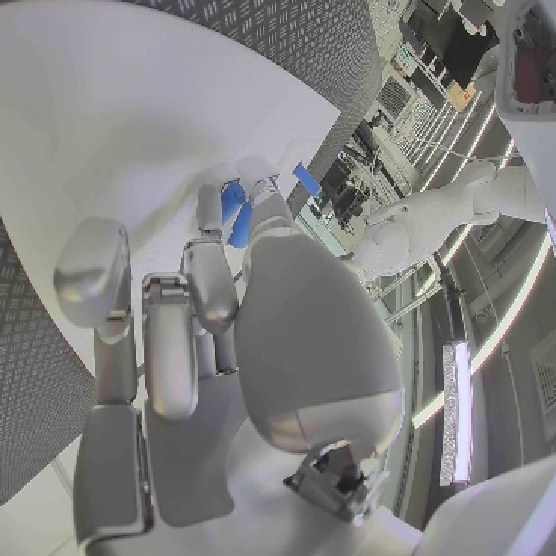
Query: The surface at (256, 147) and the surface at (401, 230): which one is nearer to the camera?
Result: the surface at (256, 147)
Query: i need the depth for the surface at (333, 50)
Give it in centimeters.
Result: about 13.8 cm
Query: how far the surface at (295, 126) from the surface at (256, 147)
Give it in centimeters.
Result: about 6.3 cm
Query: Which is the more distant of the surface at (392, 80) and the surface at (253, 61)?
Result: the surface at (392, 80)
Query: The surface at (210, 58) is it farther from camera than the surface at (295, 126)? Write 1 for yes and 0 for no.
Result: 0
